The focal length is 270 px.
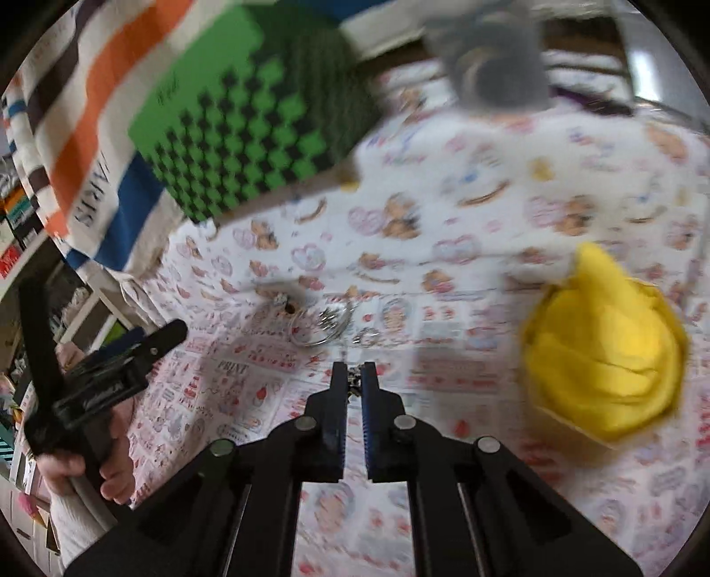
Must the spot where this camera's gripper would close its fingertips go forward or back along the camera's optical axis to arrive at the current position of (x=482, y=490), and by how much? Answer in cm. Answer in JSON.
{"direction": "back", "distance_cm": 8.0}

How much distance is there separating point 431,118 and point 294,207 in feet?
0.42

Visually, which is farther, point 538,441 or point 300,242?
point 300,242

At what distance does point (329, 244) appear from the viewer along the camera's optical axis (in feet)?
0.75

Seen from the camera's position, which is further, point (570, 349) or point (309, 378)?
point (309, 378)

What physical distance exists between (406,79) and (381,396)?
0.26 metres

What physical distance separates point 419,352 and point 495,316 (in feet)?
0.22

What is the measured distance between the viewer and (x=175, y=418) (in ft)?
0.85

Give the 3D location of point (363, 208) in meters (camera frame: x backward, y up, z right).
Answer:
(-0.192, 0.067, 0.008)

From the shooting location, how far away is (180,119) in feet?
0.45

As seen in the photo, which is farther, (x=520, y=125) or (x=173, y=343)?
(x=173, y=343)

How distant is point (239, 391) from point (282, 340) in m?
0.07

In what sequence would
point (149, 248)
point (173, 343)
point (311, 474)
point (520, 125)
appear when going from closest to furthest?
point (311, 474) → point (520, 125) → point (173, 343) → point (149, 248)

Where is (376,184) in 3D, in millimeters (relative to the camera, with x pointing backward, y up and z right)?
(-175, 79, 16)

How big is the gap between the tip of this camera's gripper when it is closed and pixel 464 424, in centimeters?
8.5

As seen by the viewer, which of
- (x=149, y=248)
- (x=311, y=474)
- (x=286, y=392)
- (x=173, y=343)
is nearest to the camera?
(x=311, y=474)

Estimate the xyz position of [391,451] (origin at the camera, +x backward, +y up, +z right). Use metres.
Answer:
(-0.067, -0.042, 0.011)

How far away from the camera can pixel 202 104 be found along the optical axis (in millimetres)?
126

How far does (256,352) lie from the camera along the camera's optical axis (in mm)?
276

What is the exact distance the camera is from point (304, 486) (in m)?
0.16

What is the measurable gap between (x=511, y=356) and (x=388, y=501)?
0.13m

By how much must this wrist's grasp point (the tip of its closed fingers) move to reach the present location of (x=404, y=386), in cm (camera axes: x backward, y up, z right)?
(-6.0, -2.7, 3.7)

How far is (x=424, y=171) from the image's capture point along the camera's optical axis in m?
0.16

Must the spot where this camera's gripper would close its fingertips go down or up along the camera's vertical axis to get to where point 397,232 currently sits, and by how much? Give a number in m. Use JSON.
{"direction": "up", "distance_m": 0.087}

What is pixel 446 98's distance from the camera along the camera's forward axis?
187 mm

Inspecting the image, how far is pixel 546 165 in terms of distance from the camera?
0.390 feet

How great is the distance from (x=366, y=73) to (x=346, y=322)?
24.8 centimetres
